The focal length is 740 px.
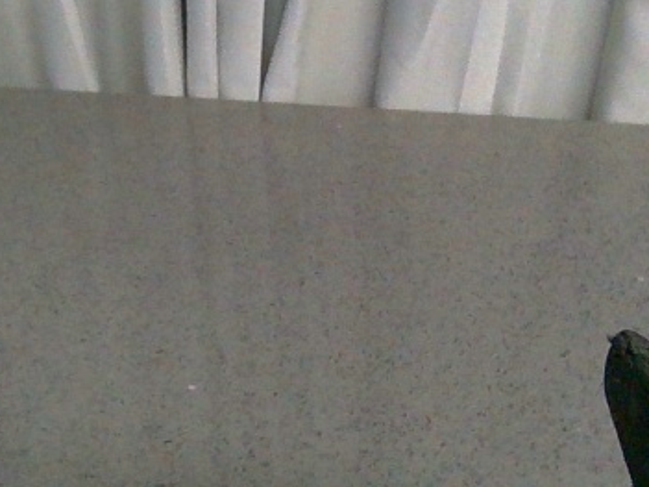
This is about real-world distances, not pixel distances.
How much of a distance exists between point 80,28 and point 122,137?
0.430 ft

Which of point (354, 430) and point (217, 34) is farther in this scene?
point (217, 34)

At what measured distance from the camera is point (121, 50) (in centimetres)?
67.6

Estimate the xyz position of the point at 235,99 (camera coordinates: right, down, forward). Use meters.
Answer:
(-0.083, -0.135, 0.677)

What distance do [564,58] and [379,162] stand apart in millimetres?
189

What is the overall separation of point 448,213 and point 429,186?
3.8cm

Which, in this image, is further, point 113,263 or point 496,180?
point 496,180

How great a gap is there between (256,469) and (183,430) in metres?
0.043

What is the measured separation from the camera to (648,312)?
457 millimetres

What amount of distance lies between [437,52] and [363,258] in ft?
0.719

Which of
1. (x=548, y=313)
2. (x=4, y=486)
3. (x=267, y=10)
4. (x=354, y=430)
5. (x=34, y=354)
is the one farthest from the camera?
(x=267, y=10)

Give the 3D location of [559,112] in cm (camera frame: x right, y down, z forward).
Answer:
(20.5, -11.7, 66.6)

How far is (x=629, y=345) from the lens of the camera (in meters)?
0.101

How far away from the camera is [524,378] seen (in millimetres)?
409

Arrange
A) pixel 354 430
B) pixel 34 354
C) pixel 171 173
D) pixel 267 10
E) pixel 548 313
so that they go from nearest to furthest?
1. pixel 354 430
2. pixel 34 354
3. pixel 548 313
4. pixel 171 173
5. pixel 267 10

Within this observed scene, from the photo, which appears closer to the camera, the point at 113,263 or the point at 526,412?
the point at 526,412

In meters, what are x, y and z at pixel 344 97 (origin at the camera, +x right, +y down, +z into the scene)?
(0.018, -0.135, 0.679)

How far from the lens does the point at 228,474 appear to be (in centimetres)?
34.9

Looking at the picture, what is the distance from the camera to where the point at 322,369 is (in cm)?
40.7

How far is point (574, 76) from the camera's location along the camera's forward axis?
647 mm

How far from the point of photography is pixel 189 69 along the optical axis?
667 mm

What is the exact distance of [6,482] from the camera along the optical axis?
33.8 centimetres

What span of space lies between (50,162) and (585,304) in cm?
40.8
